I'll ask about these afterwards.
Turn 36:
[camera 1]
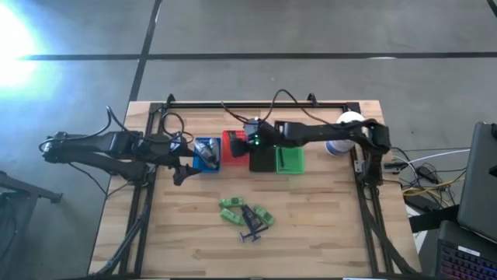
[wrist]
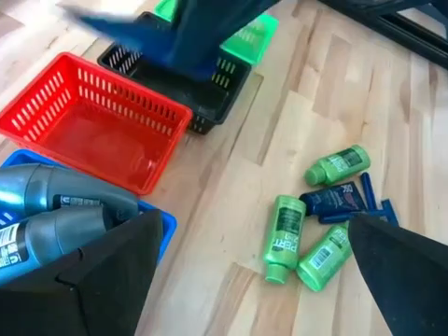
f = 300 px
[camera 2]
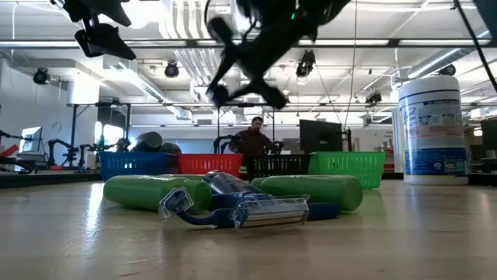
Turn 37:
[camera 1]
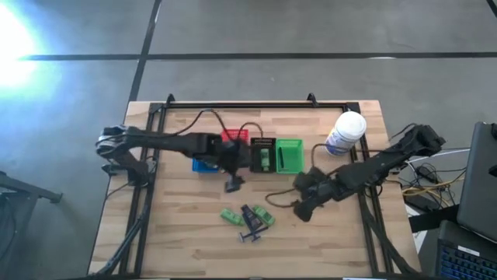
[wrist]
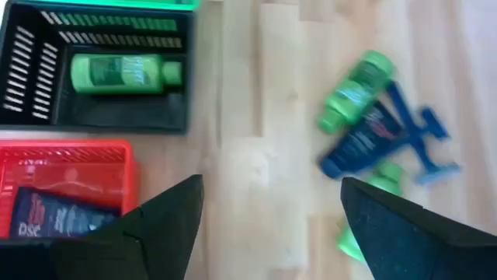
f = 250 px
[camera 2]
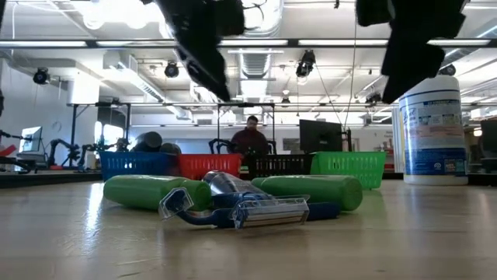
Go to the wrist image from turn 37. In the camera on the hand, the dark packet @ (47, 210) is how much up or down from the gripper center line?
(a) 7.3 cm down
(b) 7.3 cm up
a
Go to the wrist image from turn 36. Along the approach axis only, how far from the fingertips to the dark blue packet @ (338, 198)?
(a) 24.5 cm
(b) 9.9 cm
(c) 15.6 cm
a
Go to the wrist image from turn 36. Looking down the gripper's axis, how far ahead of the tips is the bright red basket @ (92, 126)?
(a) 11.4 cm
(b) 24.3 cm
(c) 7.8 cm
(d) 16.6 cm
b
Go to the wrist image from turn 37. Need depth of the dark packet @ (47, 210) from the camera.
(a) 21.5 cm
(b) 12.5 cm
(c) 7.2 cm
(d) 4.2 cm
a
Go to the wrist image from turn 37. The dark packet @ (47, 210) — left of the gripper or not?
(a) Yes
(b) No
a
